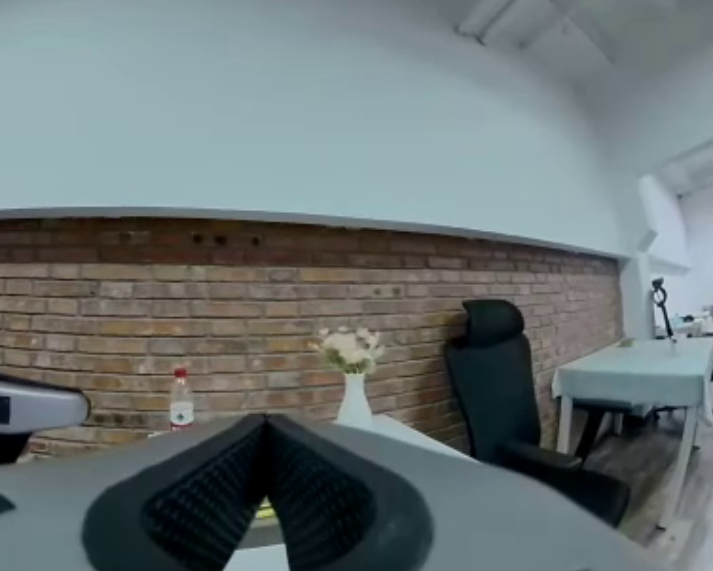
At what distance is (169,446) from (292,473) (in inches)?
1.61

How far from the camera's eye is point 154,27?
2.102 ft

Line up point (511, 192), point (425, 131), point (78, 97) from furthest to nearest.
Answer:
1. point (511, 192)
2. point (425, 131)
3. point (78, 97)

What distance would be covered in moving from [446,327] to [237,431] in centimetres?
116.2

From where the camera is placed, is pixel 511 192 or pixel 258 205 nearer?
pixel 258 205

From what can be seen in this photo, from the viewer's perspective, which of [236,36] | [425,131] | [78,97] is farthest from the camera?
[425,131]

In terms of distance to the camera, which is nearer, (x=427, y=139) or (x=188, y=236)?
(x=188, y=236)

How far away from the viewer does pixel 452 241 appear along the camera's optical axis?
1.243 metres

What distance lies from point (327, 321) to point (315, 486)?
88.4 cm

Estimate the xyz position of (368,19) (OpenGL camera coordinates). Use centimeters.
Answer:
(14.2, 125.9, -109.4)

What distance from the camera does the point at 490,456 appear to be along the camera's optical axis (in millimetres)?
935

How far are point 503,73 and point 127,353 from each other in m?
2.373

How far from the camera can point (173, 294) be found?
0.741 metres

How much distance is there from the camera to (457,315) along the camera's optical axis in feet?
3.962

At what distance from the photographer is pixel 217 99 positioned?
0.734 m

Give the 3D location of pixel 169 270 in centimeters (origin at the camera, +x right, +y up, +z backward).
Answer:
(-55.8, 4.0, -74.1)

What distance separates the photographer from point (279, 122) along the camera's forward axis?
2.698 ft

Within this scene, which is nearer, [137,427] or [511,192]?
[137,427]

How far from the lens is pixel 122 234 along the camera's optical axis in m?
0.679

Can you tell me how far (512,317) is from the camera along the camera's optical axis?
1.158 m

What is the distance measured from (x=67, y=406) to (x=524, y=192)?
5.459 feet

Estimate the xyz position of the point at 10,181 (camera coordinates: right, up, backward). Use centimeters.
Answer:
(-98.3, 30.1, -41.2)

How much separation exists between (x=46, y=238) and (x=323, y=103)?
3.487 ft
